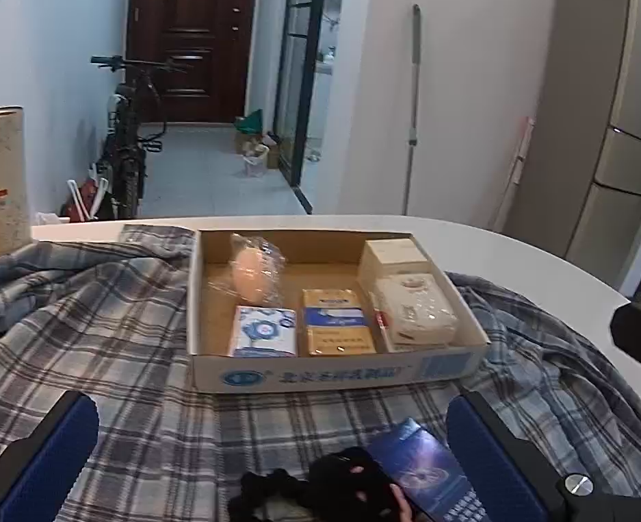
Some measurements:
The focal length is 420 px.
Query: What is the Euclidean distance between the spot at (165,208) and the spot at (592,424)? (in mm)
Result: 2281 mm.
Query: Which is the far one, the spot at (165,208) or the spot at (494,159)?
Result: The spot at (165,208).
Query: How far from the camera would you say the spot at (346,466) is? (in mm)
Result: 213 mm.
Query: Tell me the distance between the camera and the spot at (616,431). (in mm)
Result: 292 mm.
